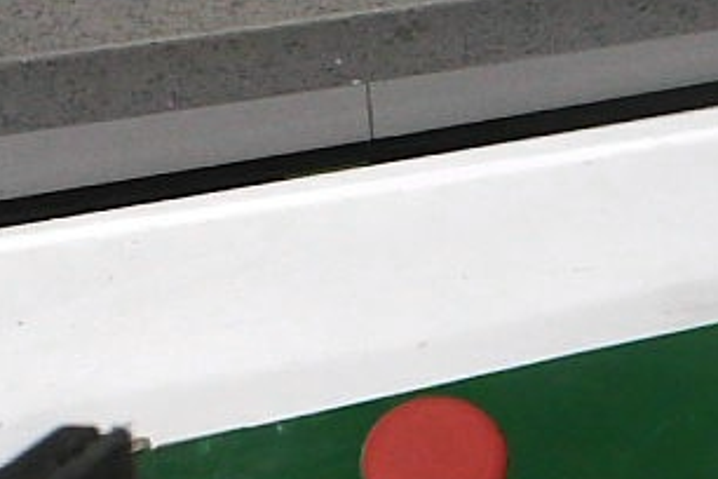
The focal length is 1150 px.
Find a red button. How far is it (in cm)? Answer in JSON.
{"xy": [435, 456], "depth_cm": 30.4}
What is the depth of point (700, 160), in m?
0.575
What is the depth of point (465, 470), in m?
0.301
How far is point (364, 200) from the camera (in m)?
0.561
